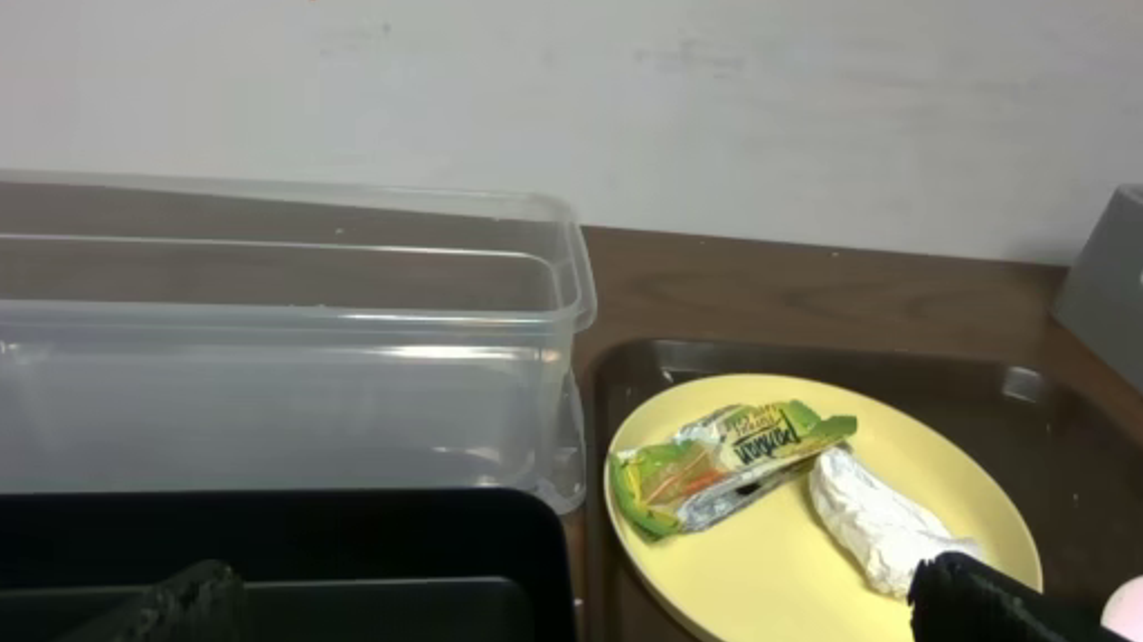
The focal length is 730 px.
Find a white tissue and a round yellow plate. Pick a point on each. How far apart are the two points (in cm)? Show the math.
White tissue: pixel (891, 531), depth ~ 29.8 cm
Round yellow plate: pixel (757, 582), depth ~ 30.0 cm
Difference across the image ~ 5.9 cm
Depth difference = 30.0 - 29.8 = 0.2 cm
Straight-line distance = sqrt(difference across the image**2 + depth difference**2) = sqrt(5.9**2 + 0.2**2) = 5.9 cm
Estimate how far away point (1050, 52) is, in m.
0.535
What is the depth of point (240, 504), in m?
0.269
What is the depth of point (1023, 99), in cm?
55.3
